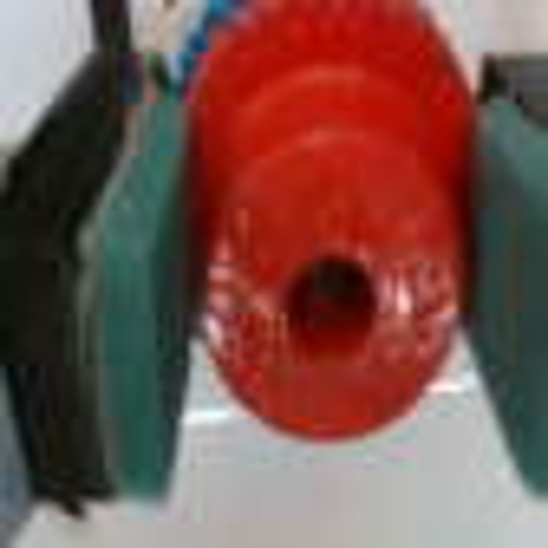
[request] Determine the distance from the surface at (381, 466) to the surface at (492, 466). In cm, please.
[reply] About 8 centimeters apart.
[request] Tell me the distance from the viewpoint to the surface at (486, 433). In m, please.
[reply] Roughly 0.32 meters.
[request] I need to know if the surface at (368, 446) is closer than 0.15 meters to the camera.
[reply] No
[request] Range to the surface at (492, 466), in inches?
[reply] The surface at (492, 466) sits about 13 inches away.
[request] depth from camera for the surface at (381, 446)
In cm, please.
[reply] It's about 32 centimeters away.
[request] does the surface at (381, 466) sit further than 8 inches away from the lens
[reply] Yes
